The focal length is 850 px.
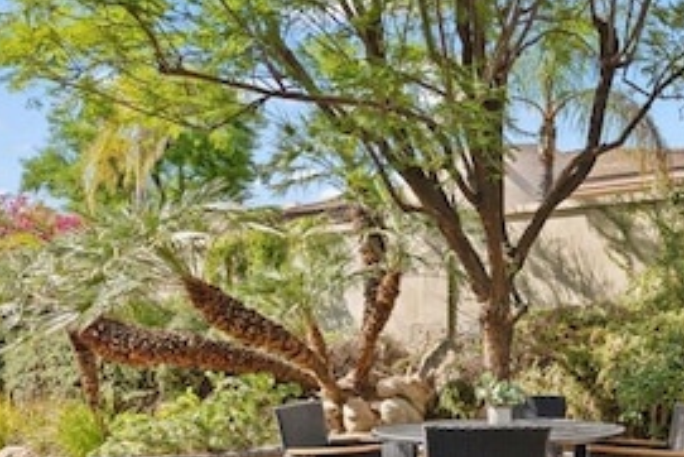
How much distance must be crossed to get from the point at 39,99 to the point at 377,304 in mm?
3753

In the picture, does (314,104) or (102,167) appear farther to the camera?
(102,167)

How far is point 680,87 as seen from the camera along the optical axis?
24.5ft

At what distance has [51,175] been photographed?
26.9 metres

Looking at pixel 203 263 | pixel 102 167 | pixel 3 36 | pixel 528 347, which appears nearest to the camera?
pixel 3 36

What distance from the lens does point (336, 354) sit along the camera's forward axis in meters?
10.7

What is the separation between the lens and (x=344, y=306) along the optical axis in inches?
514

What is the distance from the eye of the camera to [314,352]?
29.6ft

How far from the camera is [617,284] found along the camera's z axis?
1063 cm

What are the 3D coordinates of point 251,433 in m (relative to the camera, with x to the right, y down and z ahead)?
(-0.83, 1.92, 8.12)

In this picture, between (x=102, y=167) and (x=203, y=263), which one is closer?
(x=203, y=263)

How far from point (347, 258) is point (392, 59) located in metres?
3.95

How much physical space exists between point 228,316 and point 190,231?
1.05m

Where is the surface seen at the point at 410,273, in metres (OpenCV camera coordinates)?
(0.94, 0.62, 11.75)

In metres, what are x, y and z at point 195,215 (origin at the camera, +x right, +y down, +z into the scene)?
(-1.44, -0.09, 9.39)

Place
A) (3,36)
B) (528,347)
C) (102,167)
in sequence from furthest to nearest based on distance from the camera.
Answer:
1. (102,167)
2. (528,347)
3. (3,36)

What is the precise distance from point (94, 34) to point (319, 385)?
13.5 feet

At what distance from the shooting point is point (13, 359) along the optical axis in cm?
1341

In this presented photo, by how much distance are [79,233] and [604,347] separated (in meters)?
5.48

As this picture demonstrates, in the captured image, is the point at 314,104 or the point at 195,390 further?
the point at 195,390

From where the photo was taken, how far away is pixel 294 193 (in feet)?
28.0

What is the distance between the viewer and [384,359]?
11.0 metres

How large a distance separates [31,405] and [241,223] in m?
4.92
